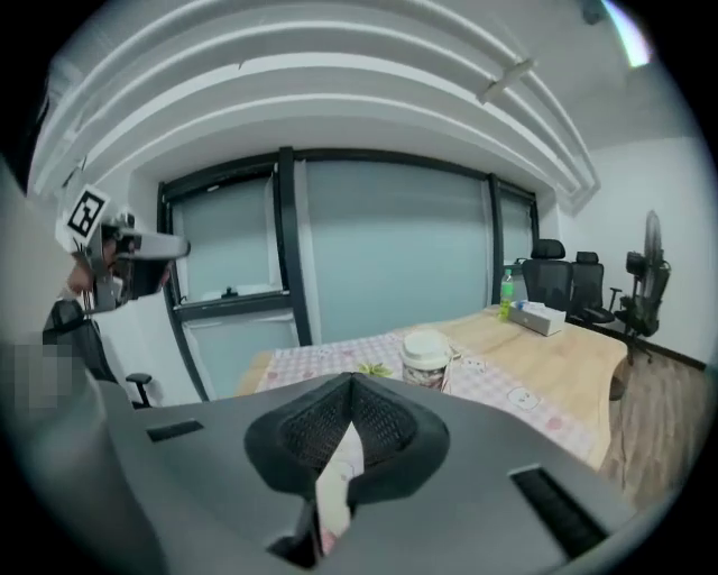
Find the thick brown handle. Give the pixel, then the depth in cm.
I'd need a view that shows the thick brown handle, and this one doesn't.

Where in the image can you see a white-lidded jar?
(426, 357)

